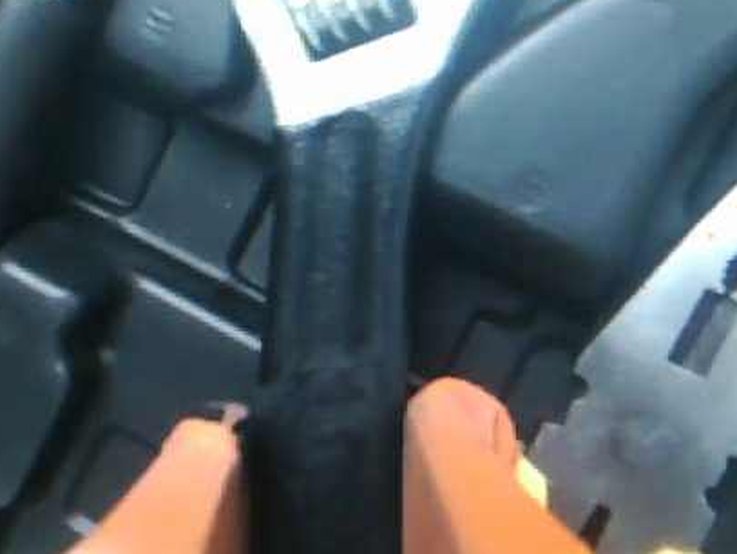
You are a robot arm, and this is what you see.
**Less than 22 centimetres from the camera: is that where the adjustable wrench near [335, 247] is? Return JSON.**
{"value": true}

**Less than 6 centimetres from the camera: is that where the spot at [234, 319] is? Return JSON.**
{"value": false}

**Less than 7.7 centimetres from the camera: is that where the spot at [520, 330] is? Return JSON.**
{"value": false}

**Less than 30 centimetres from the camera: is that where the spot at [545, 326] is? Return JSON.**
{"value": true}

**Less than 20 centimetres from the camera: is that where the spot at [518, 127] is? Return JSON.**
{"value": true}

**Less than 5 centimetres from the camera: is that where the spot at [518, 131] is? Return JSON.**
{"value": false}

